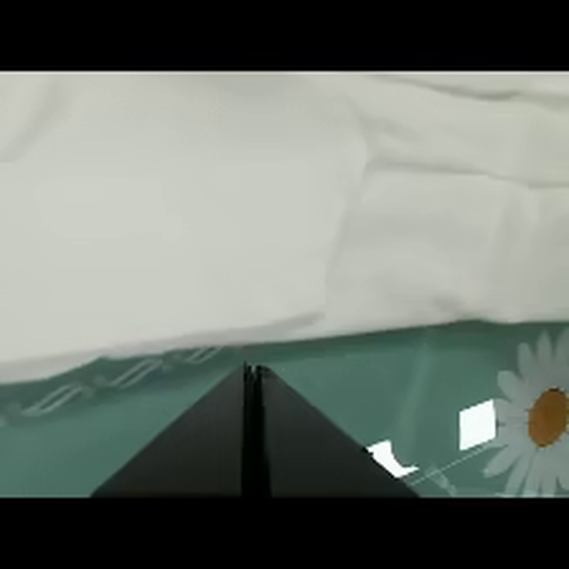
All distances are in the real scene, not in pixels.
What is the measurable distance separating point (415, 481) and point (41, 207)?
0.825 feet

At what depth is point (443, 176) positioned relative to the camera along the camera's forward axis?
1.093 ft

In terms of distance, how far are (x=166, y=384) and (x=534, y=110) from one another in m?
0.263

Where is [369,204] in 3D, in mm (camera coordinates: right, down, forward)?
(54, -46, 315)

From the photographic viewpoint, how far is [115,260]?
0.261m

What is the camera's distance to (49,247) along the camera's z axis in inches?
9.80

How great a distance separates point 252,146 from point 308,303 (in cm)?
8.2

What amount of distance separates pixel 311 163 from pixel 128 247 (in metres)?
0.098

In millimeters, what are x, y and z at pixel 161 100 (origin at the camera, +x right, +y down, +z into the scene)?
(-44, -83, 261)

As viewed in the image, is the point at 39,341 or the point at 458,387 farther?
the point at 458,387

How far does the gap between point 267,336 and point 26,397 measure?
112 mm

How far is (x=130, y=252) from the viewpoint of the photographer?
0.264 meters

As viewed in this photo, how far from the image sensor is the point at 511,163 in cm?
35.4

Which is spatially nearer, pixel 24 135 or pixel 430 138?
pixel 24 135

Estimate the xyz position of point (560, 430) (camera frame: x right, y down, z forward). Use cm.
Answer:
(19.5, 9.0, 40.3)

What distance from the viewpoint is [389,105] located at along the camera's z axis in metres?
0.312

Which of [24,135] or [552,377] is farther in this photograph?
[552,377]

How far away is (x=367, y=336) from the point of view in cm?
32.5

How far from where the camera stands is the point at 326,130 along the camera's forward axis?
298 mm

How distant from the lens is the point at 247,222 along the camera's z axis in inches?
11.26

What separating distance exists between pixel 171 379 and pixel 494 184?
0.214 m
